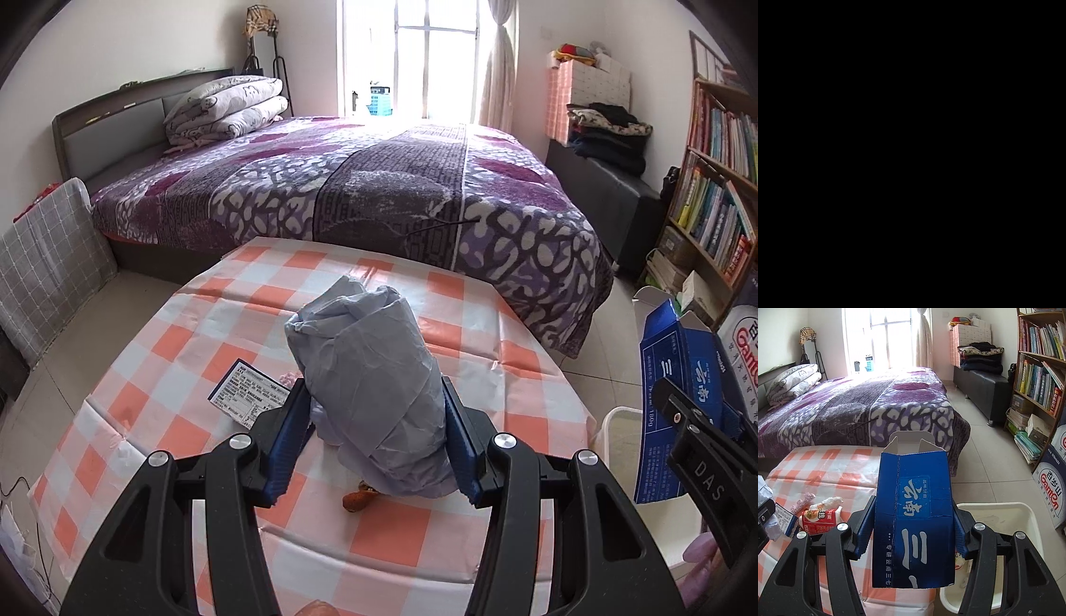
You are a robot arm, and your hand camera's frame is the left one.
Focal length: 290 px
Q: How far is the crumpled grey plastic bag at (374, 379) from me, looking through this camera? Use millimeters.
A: Approximately 92 millimeters
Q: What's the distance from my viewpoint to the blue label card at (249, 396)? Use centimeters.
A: Approximately 25.4 centimeters
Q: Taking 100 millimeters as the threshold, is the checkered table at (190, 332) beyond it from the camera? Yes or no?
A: Yes
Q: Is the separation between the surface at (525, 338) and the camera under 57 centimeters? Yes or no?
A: Yes
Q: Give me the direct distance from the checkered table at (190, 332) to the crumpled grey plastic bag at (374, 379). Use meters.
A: Approximately 0.359 meters
